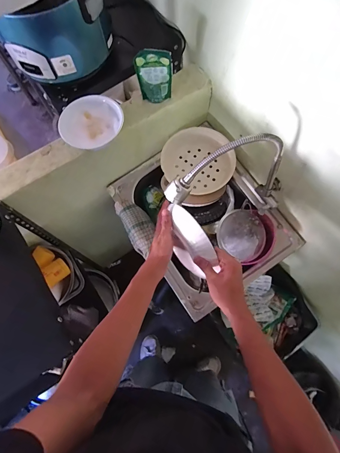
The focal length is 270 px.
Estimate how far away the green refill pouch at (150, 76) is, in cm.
66.3
